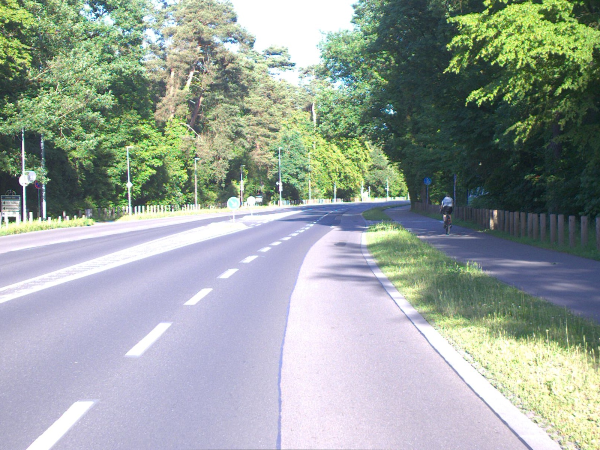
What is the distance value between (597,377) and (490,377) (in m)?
0.91

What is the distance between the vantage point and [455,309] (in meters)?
16.9

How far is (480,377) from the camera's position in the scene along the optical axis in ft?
35.8

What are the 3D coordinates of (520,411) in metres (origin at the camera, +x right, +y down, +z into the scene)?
(1.58, 1.33, 9.23)

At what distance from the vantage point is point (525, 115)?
4318 cm

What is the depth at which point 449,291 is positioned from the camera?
1954 cm

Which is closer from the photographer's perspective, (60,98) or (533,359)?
(533,359)

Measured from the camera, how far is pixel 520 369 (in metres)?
11.2

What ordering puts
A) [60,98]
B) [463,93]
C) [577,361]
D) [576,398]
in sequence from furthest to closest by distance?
[60,98], [463,93], [577,361], [576,398]

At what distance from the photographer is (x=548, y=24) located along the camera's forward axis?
3468 centimetres

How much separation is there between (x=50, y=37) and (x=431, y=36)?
2519 cm

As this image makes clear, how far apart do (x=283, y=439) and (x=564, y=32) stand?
94.2 feet

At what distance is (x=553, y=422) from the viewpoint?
345 inches

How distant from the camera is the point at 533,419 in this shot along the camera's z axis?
29.3 feet

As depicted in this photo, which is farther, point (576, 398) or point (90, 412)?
point (576, 398)

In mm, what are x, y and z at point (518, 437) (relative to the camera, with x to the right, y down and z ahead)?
(1398, 1349, 8227)

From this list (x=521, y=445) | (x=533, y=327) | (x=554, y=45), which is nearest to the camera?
(x=521, y=445)

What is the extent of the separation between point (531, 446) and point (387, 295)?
11672 millimetres

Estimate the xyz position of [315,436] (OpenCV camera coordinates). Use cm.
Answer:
(10, 131, 804)

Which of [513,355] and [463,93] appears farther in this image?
[463,93]

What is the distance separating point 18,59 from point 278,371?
56.2 metres

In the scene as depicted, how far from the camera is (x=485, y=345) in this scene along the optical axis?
13.0 m

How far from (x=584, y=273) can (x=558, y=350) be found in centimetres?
1168
